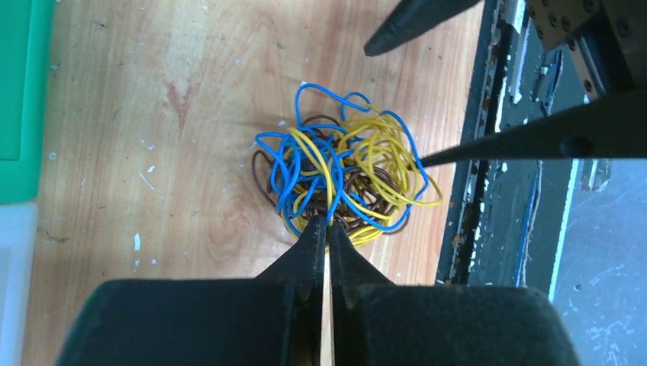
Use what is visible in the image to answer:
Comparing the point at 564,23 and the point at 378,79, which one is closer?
the point at 564,23

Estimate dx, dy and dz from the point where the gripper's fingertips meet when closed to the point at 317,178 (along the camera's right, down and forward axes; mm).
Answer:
(-5, -22, 7)

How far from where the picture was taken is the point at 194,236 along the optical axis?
0.180 meters

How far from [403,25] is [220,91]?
0.100 meters

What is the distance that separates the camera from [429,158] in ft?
0.516

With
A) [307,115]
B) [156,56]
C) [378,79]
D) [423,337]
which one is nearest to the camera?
[423,337]

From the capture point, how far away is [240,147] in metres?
0.186

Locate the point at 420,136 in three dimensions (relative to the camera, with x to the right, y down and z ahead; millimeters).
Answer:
(67, -36, 243)

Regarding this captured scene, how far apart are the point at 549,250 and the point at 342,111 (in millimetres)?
265

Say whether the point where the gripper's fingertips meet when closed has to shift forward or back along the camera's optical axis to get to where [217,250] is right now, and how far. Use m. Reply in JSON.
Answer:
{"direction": "forward", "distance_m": 0.037}

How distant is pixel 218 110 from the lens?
0.588 feet

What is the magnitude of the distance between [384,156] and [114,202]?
0.138 meters

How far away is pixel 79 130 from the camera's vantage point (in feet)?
0.501

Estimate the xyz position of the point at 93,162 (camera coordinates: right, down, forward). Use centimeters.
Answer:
(-11.3, -1.1, 15.6)

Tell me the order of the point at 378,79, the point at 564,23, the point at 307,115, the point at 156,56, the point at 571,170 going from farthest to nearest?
the point at 571,170 > the point at 378,79 > the point at 307,115 > the point at 156,56 > the point at 564,23

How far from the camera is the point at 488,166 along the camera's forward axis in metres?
0.281

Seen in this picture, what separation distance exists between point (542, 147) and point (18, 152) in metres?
0.187

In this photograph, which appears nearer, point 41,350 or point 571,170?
point 41,350

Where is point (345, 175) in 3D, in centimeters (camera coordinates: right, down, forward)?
(0.8, -0.5, 15.6)

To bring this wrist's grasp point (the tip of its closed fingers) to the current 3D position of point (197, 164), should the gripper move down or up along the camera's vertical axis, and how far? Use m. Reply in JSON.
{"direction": "up", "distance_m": 0.030}

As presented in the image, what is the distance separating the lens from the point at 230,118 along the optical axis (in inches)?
7.18

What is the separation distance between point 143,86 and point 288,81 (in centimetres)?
7.7

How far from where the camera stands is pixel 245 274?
0.637 feet

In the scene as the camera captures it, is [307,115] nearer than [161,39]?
No

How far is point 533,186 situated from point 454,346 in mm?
328

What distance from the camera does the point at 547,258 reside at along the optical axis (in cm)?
32.4

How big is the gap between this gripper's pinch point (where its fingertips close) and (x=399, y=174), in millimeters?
46
